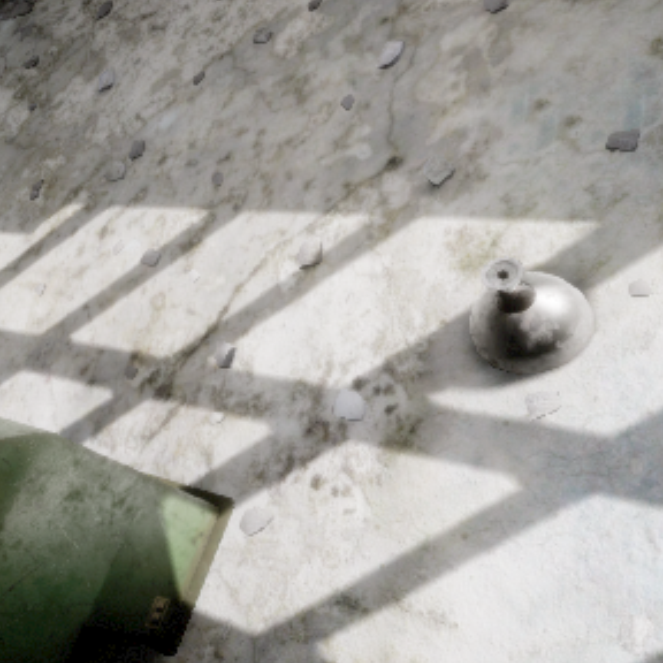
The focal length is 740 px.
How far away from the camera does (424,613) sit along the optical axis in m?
3.10

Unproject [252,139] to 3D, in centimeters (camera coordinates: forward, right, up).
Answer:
(536, -50, 124)

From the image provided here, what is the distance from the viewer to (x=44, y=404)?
16.9 ft

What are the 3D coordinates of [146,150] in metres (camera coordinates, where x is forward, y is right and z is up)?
(5.94, -1.33, 1.27)

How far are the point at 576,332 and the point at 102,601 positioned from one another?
2.51 metres

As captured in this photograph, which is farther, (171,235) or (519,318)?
(171,235)

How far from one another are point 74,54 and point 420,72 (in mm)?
3691

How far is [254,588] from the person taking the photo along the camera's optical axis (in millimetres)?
3614

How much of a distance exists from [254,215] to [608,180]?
2236 millimetres

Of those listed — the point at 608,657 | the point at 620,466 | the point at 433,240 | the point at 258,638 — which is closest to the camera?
the point at 608,657

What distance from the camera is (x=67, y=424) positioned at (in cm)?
492

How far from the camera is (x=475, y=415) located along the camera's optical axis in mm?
3470

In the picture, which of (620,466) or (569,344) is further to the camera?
(569,344)

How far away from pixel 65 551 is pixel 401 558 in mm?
1479

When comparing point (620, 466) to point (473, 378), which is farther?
point (473, 378)

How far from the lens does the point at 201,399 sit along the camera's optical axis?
4.43 metres

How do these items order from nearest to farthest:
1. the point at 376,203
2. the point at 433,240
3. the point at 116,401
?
the point at 433,240 → the point at 376,203 → the point at 116,401

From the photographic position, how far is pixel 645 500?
9.42 feet

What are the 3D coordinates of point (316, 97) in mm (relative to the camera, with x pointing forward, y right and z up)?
(5224, -63, 1479)

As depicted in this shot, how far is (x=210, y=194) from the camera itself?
530cm

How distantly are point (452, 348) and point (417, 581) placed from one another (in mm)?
1187

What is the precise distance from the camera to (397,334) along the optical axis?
3.94 metres

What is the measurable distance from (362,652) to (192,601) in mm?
1044
